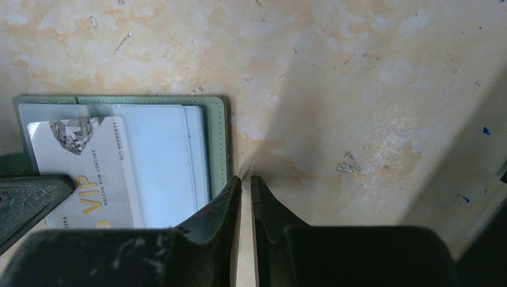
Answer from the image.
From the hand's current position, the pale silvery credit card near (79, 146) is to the left.
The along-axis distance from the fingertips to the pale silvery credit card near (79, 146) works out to 23 millimetres.
